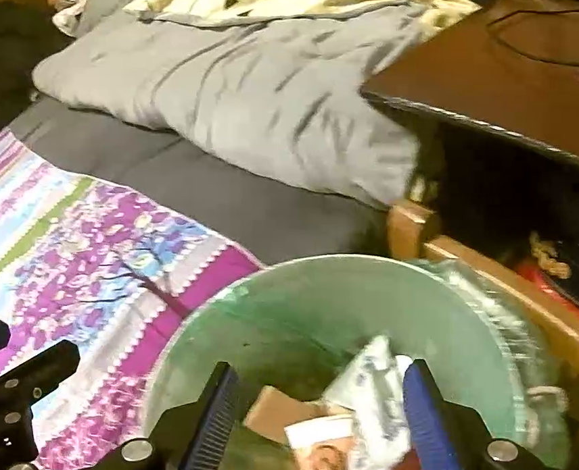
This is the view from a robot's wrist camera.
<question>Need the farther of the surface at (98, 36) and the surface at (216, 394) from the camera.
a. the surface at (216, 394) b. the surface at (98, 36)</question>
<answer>b</answer>
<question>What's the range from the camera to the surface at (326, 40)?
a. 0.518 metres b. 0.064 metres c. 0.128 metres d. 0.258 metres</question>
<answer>a</answer>
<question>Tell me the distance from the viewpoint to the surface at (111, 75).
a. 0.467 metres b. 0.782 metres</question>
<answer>b</answer>
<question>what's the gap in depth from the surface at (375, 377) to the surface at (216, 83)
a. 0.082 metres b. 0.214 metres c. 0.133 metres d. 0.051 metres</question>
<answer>b</answer>
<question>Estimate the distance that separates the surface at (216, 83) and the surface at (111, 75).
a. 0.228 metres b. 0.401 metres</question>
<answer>b</answer>
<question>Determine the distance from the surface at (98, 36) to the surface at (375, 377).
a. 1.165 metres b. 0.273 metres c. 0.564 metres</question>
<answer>a</answer>
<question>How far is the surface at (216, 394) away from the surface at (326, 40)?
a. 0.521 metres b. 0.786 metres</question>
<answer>a</answer>
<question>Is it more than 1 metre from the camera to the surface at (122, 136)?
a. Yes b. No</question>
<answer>b</answer>
